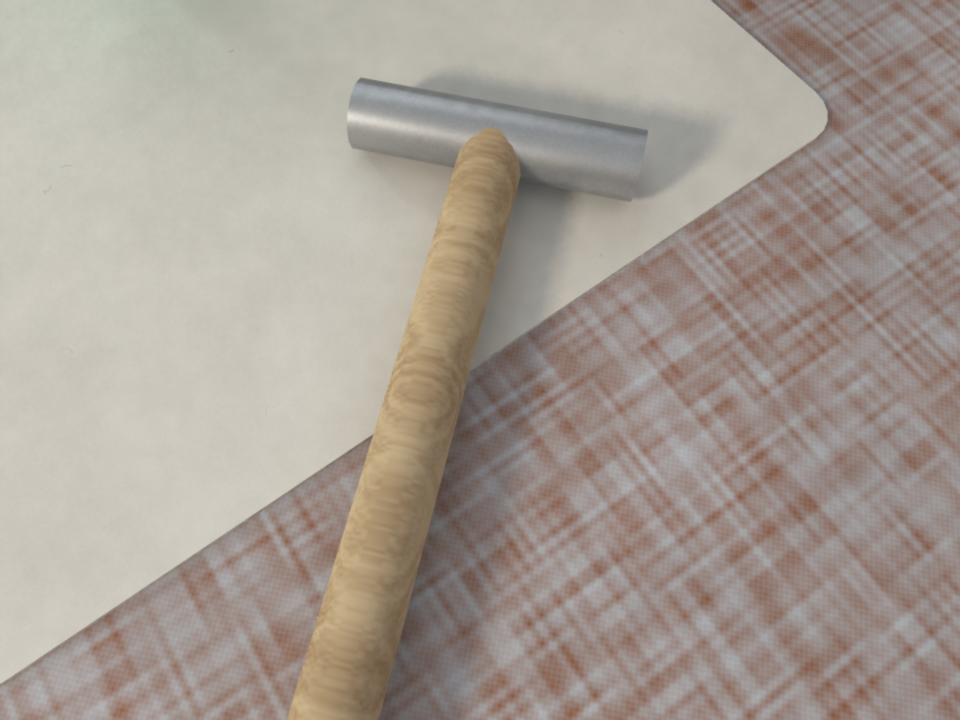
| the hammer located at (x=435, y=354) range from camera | 23.3 centimetres |
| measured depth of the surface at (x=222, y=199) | 28.6 centimetres |
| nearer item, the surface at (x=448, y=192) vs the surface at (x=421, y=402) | the surface at (x=421, y=402) |
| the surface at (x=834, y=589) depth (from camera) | 23.1 centimetres |
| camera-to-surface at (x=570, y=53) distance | 31.3 centimetres |
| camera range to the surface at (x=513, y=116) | 26.7 centimetres |
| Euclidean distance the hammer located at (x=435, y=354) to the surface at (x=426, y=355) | 0.3 centimetres |
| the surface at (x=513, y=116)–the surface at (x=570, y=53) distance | 6.8 centimetres |
